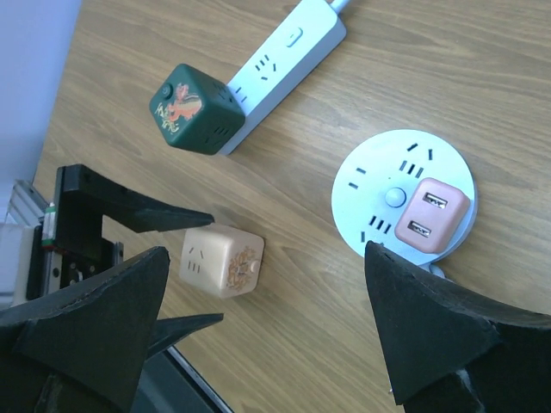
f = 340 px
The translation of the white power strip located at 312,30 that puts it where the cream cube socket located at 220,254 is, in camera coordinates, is 8.0 cm to the left, 19.2 cm down and 1.0 cm forward.
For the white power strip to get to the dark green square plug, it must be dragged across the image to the left.
